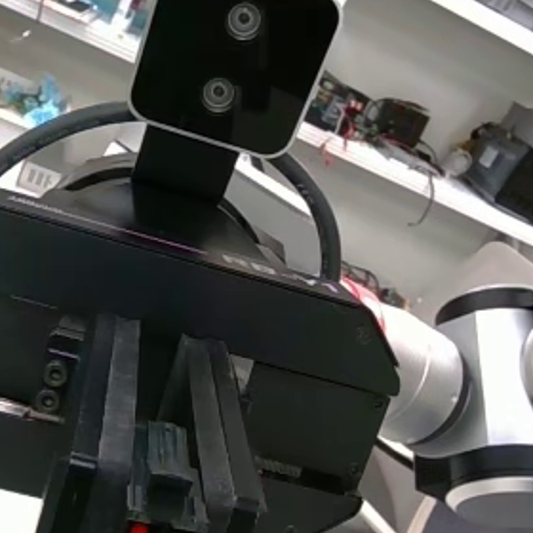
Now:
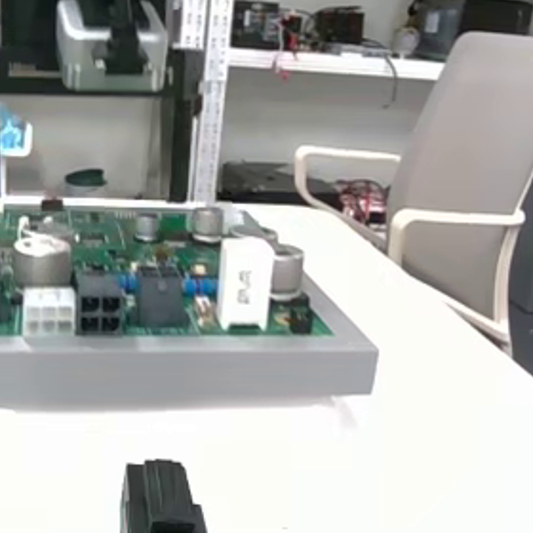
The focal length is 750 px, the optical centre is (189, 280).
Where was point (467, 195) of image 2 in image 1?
hidden
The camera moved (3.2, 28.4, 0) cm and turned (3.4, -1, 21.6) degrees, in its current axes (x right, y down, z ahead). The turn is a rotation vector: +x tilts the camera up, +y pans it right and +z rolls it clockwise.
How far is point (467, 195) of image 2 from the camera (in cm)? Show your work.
Same point in image 1: hidden, so can't triangulate
Depth by eye ~ 134.4 cm
